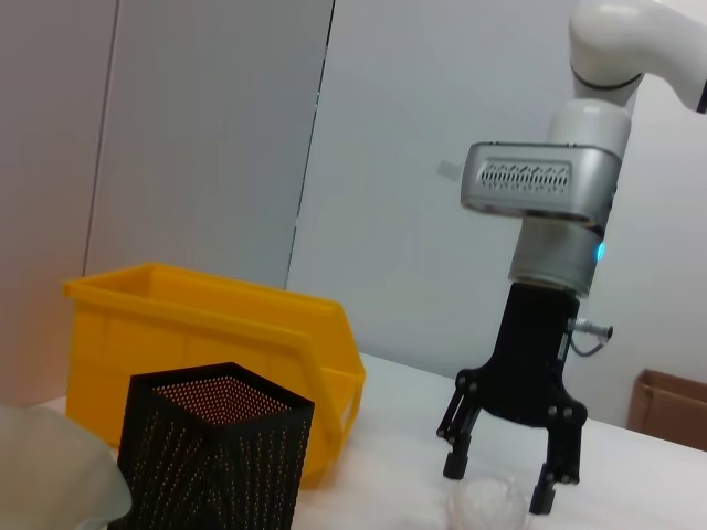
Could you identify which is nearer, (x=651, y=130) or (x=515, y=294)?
(x=515, y=294)

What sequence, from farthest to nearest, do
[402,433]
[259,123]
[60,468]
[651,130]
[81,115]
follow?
[651,130]
[259,123]
[402,433]
[81,115]
[60,468]

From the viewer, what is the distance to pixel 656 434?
2.281 m

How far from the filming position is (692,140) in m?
2.280

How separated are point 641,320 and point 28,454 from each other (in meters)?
2.341

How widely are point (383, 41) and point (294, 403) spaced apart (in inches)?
24.66

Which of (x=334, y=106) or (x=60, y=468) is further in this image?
(x=334, y=106)

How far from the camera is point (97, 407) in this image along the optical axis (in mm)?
500

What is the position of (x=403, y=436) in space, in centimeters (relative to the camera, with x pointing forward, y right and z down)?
(63.0, 5.4, 15.8)

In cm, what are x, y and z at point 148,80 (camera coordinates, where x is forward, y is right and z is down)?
(59.6, -17.4, -16.6)

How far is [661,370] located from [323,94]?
1.971m

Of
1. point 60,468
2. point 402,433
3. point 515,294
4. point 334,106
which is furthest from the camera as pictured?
point 334,106

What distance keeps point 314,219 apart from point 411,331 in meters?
0.202

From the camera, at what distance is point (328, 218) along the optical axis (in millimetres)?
913

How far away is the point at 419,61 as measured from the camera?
2.825 ft

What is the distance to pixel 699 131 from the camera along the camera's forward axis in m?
2.273

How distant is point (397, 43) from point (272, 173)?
0.234m

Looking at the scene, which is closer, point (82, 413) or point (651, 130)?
point (82, 413)

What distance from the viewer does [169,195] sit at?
25.88 inches

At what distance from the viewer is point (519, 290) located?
46.6 cm

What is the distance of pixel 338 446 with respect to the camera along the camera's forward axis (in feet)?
1.554

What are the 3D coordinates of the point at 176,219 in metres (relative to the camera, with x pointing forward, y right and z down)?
(0.675, -0.170, -0.049)

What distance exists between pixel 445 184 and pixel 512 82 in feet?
0.481
